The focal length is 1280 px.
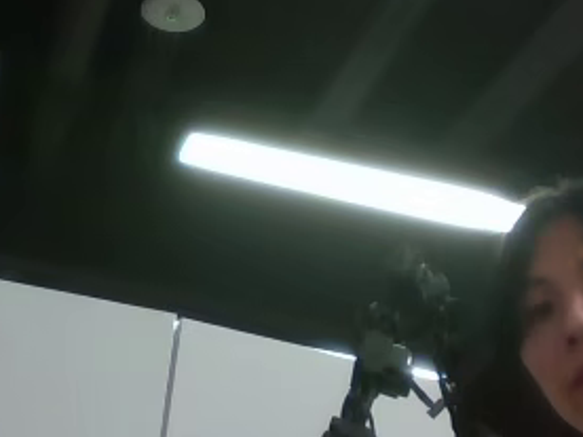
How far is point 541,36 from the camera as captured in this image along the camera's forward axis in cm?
381.7

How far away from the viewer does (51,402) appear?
1.499 meters

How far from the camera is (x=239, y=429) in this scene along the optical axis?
1593 millimetres

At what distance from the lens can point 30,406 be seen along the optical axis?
148.3cm

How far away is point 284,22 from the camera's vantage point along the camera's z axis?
3.851 m

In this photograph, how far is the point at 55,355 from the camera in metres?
1.536

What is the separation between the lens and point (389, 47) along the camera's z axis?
12.899 feet

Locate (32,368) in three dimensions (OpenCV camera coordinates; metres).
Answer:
(-0.305, 0.178, 1.512)

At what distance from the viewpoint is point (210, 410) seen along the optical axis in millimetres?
1590

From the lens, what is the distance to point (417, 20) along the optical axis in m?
3.793
